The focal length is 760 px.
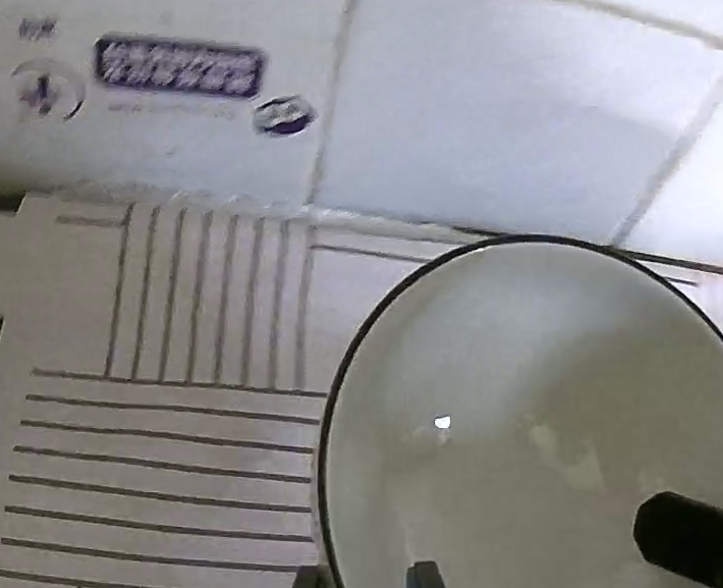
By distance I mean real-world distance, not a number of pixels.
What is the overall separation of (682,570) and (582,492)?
0.110 feet

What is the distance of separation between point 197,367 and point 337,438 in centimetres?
13.9

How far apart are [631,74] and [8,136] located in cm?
24.5

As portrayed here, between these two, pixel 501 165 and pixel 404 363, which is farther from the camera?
pixel 501 165

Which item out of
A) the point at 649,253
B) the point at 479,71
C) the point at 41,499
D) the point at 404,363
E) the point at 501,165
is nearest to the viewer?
the point at 404,363

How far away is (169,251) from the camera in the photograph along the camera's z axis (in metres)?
0.30

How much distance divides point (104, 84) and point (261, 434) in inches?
5.64

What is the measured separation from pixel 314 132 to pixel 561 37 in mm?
102

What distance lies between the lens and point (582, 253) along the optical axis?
17.6cm

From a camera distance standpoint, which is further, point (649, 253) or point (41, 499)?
point (649, 253)

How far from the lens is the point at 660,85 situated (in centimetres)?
27.9

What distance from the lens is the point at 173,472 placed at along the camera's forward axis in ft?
0.82

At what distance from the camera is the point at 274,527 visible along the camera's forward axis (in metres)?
0.25

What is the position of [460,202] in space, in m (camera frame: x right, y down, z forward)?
(0.044, -0.041, 0.335)

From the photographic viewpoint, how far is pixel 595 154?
312mm

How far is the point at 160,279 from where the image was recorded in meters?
0.29

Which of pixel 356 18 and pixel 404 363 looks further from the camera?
pixel 356 18

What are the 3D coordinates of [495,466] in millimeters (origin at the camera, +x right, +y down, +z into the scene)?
(34, 43, 186)

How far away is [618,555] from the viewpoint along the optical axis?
17.7 centimetres

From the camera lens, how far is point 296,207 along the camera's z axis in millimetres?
328

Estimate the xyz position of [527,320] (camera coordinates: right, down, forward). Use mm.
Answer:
(41, 6, 184)

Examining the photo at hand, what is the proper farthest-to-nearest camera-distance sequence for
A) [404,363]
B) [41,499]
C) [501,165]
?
[501,165] → [41,499] → [404,363]

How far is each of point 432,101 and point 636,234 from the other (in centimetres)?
13.3
